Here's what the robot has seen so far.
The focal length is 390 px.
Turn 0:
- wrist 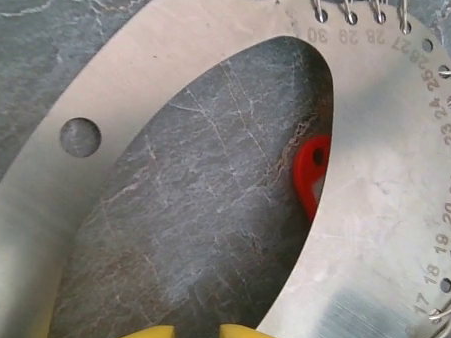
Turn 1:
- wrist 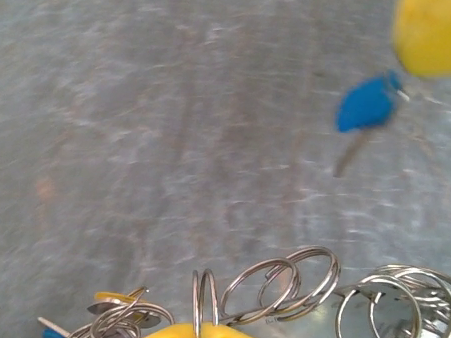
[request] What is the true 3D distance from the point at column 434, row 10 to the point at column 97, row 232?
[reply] 8.2 in
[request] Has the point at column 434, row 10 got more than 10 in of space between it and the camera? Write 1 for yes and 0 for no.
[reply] 0
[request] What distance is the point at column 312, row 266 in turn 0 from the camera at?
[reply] 3.9 in
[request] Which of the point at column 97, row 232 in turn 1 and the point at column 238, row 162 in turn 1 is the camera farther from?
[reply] the point at column 238, row 162 in turn 1
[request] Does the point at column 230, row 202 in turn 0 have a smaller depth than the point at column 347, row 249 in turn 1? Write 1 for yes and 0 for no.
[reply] 1
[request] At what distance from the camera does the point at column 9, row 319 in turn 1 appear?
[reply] 8.3 in
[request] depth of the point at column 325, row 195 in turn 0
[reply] 4.1 in
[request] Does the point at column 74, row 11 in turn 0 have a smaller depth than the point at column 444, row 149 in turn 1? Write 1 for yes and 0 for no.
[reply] 1
